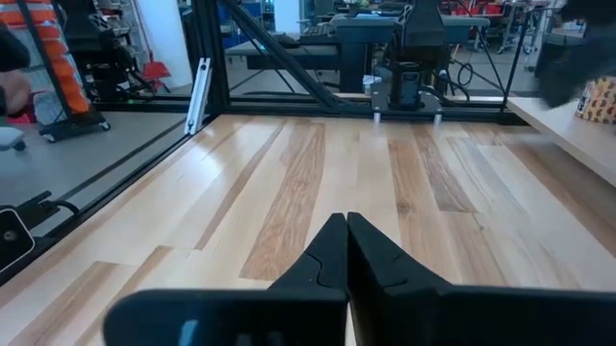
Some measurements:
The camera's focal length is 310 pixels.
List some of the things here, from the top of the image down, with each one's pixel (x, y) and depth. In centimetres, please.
1. red dustpan: [153, 69]; 375.5 cm
2. silver metal bracket: [195, 115]; 54.9 cm

